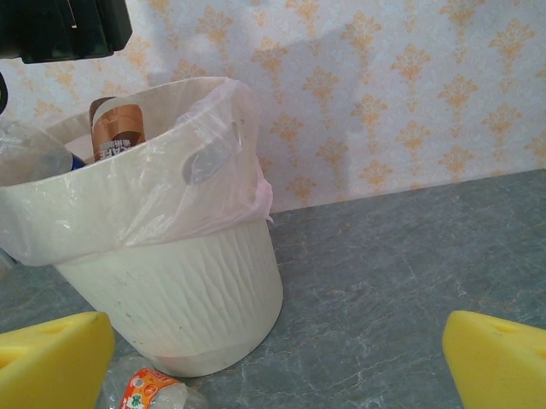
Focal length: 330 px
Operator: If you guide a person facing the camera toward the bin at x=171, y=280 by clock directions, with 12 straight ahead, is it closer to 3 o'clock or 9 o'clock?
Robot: 3 o'clock
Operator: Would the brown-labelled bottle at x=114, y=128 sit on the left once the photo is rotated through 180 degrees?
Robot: no
